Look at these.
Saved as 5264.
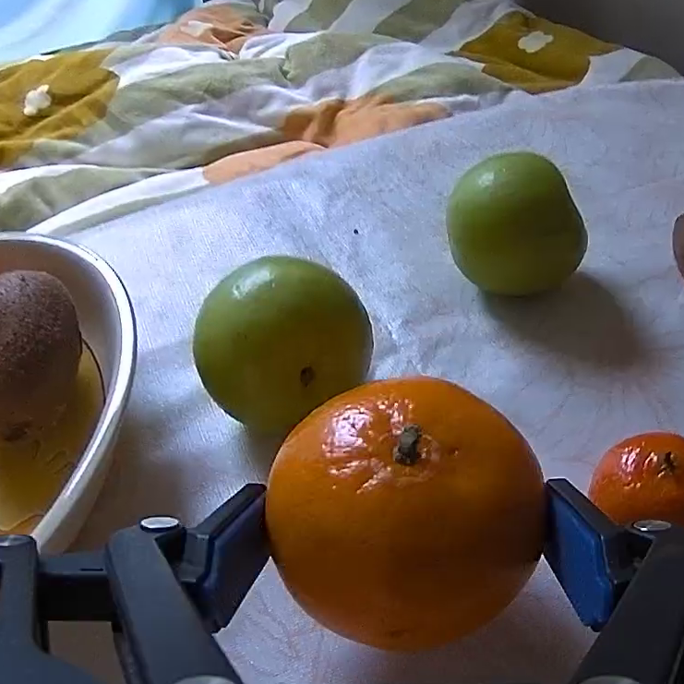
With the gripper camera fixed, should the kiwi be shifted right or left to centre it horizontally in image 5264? right
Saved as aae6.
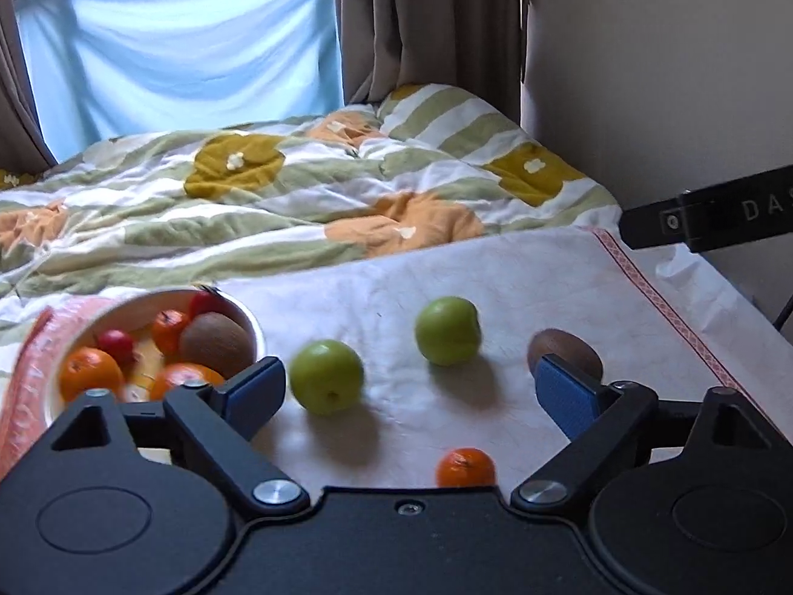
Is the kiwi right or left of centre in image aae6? right
